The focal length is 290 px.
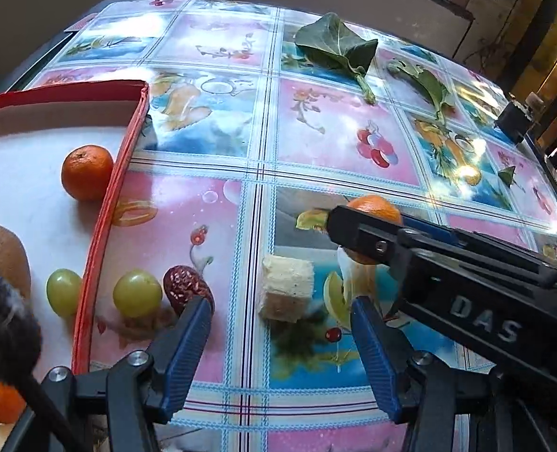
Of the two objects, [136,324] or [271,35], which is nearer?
[136,324]

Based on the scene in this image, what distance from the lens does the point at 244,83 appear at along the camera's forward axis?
0.828 feet

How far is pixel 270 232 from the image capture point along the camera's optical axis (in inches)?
6.77

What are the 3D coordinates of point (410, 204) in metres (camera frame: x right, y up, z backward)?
(0.101, 0.016, -0.207)

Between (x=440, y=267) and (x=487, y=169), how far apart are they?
10.85 inches

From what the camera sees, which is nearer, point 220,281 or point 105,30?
point 220,281

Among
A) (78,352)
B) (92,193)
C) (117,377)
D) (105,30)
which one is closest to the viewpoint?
(117,377)

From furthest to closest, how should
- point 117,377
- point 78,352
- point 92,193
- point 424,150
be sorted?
point 424,150 → point 92,193 → point 78,352 → point 117,377

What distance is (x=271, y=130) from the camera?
0.722 ft

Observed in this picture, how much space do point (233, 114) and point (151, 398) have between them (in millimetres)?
211

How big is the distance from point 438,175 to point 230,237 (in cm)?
19.4

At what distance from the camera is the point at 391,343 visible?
0.085 m

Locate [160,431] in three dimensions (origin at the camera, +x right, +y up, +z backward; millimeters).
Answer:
(-55, -96, -103)

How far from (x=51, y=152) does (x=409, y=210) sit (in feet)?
0.905

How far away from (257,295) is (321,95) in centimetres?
20.6

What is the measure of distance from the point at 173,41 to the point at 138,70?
7.4cm

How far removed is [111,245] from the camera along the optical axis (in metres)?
0.148

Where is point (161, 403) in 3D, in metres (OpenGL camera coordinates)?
(-0.032, -0.048, -0.063)

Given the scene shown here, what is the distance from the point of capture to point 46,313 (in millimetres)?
114

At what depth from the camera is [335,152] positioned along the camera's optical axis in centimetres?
22.0

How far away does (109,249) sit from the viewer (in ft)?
0.480

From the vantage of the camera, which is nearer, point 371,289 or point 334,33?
point 371,289

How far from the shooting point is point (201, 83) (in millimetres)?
243
